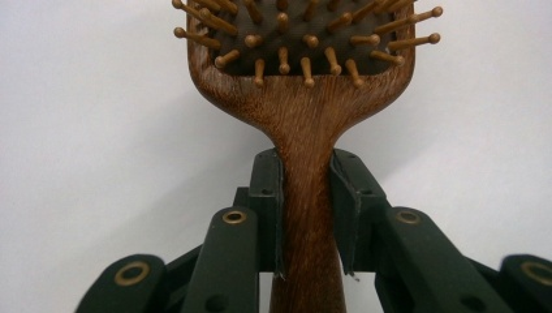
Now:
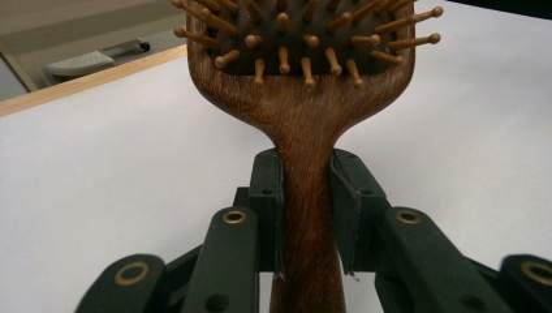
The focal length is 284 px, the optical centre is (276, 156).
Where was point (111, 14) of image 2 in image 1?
out of view
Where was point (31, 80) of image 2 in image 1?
out of view
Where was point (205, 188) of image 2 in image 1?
hidden
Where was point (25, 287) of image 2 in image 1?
[107, 151]
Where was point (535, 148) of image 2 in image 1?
out of view
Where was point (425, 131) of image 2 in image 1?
[519, 15]
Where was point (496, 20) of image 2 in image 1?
out of view
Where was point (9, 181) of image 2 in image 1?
[55, 49]
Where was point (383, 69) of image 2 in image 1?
on the gripper
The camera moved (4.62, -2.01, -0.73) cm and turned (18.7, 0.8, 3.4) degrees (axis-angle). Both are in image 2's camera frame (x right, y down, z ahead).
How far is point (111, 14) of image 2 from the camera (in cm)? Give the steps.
Same point in image 1: out of view, so can't triangulate
Depth ≈ 117.1 cm
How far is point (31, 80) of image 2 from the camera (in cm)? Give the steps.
Same point in image 1: out of view, so can't triangulate
Depth ≈ 111.8 cm
